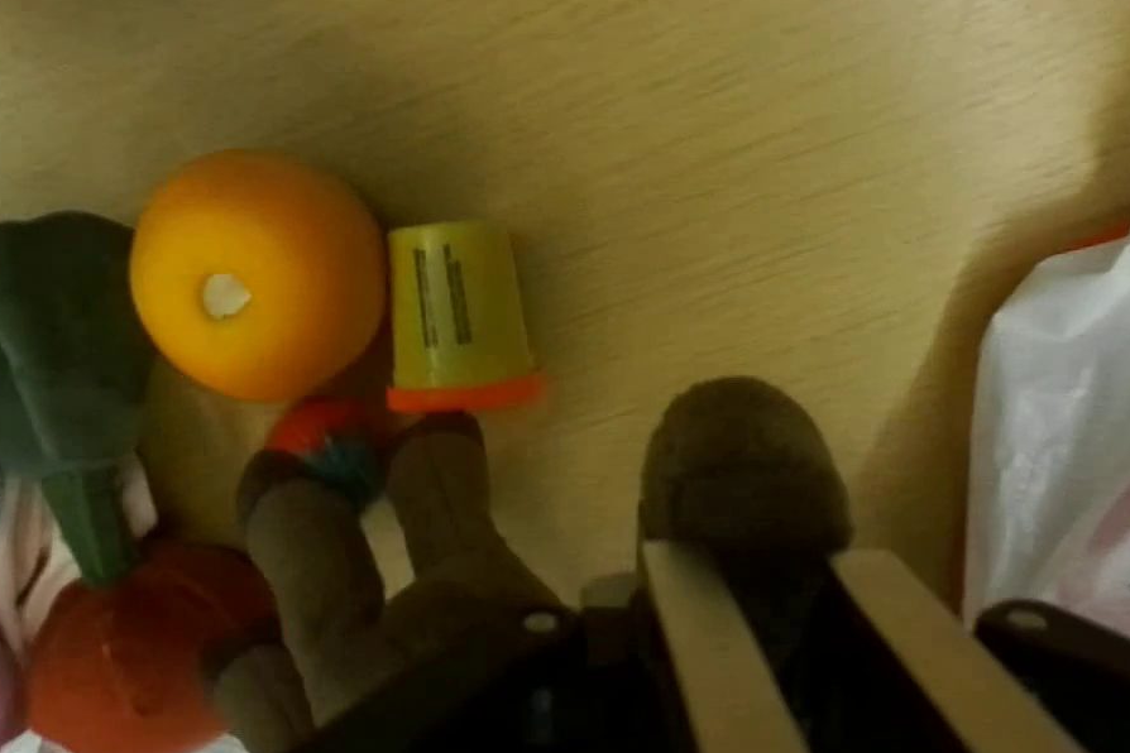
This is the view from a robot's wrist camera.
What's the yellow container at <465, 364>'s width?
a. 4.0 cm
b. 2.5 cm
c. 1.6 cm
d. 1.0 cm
a
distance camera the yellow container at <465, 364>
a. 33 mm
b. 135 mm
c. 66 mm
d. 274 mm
d
